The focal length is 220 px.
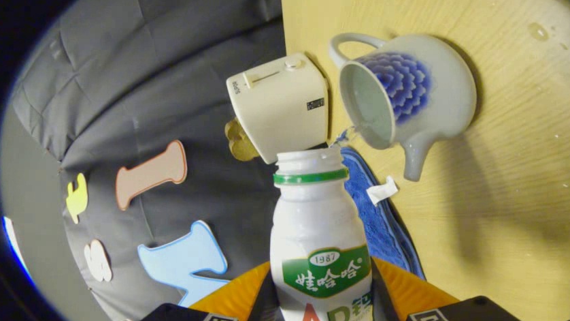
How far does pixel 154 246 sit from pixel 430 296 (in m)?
0.63

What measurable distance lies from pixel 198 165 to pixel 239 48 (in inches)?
16.49

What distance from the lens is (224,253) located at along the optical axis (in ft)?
1.52

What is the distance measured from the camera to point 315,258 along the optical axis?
0.09 m

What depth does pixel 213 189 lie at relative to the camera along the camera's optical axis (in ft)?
1.71

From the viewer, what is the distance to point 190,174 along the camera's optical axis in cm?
54.1

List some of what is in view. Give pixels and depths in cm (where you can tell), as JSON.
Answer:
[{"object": "white water bottle", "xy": [321, 260]}, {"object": "blue cloth coaster", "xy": [382, 226], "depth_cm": 29.2}, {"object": "wooden table", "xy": [528, 178]}]

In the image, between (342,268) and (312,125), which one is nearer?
(342,268)

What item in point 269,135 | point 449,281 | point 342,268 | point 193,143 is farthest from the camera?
point 193,143

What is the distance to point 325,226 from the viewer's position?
92 millimetres

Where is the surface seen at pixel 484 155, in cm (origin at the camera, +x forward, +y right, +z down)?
(10.9, 14.5, -0.6)

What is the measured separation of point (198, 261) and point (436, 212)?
1.695ft

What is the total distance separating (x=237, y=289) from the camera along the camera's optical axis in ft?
0.32

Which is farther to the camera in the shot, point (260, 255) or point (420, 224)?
point (260, 255)

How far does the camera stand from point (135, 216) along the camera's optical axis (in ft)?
1.69

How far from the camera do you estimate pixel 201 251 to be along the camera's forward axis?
18.24 inches

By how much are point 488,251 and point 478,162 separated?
10.2 centimetres

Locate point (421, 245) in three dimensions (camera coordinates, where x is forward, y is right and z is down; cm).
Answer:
(24.0, 18.9, 13.8)
